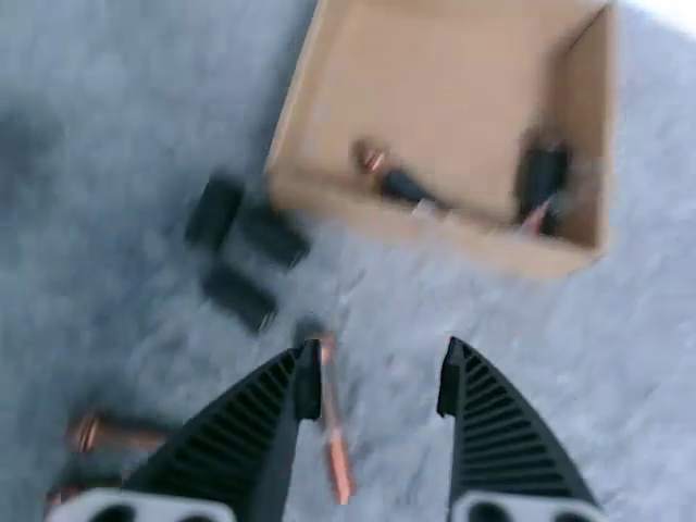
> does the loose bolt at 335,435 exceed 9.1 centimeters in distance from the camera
yes
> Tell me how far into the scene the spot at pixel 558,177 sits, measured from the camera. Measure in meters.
0.260 meters
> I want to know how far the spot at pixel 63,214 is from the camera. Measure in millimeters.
240 millimeters
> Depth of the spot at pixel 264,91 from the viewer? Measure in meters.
0.276 meters
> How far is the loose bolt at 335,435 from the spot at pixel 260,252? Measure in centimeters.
9.5 centimeters
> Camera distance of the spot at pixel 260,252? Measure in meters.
0.246 meters
